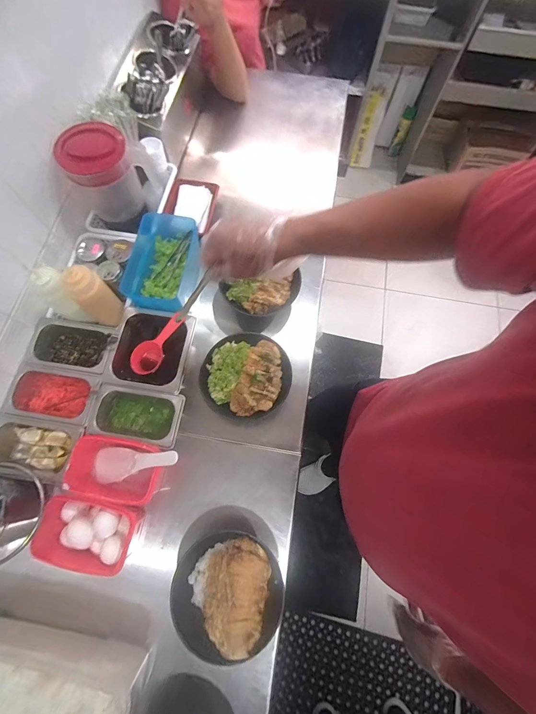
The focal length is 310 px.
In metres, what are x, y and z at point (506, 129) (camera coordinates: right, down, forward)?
(1.164, -1.113, 1.494)

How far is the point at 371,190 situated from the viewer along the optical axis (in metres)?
1.92

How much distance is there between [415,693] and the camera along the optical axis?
1136mm

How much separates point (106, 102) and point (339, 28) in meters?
1.24

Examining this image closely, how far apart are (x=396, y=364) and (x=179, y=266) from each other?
129.3 centimetres

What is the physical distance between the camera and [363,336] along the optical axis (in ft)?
5.22

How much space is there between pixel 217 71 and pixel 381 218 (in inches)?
35.26

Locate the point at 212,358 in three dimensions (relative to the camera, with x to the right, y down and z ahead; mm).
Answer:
(-114, 3, 631)

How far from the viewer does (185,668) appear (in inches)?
20.89

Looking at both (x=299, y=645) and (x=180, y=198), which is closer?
(x=180, y=198)

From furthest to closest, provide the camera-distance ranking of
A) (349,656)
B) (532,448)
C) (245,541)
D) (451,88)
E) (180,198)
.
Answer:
(451,88) > (349,656) > (180,198) > (245,541) > (532,448)

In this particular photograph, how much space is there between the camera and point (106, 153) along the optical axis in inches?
24.17

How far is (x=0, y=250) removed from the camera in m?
0.56

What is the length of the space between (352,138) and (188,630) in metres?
2.18

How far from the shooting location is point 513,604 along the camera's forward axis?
0.21 meters

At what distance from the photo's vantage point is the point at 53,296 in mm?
589

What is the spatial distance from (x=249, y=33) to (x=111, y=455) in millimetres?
1332

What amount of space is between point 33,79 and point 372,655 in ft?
6.39

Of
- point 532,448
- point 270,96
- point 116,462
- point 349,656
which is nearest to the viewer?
point 532,448

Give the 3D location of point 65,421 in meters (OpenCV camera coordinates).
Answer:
(-0.393, 0.125, 0.595)

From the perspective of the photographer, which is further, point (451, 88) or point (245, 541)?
point (451, 88)

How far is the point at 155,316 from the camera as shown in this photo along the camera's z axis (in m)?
0.68

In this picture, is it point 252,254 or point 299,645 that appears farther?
point 299,645
